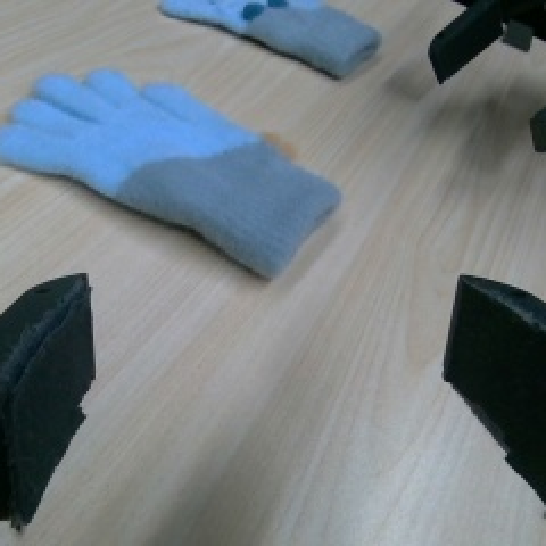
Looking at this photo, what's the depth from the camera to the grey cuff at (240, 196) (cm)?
17.9 cm
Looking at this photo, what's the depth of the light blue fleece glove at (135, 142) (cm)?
19.5 cm
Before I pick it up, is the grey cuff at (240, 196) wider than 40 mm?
yep
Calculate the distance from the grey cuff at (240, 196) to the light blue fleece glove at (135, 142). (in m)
0.050 m
